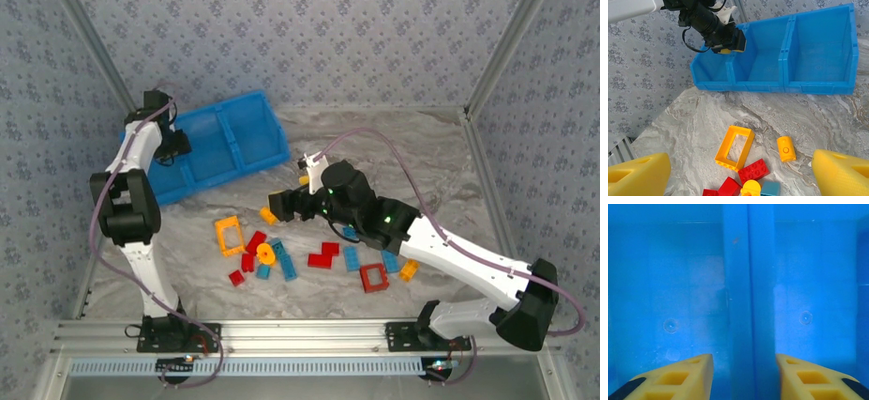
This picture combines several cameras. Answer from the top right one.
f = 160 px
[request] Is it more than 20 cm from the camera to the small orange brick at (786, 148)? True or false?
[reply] True
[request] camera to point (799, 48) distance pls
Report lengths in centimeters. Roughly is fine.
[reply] 52 cm
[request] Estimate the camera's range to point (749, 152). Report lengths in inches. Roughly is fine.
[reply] 16 in
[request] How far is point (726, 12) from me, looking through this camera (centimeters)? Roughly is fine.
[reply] 43 cm
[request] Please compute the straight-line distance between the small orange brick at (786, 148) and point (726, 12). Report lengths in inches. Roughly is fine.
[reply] 15 in
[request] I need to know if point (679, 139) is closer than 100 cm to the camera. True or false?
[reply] True
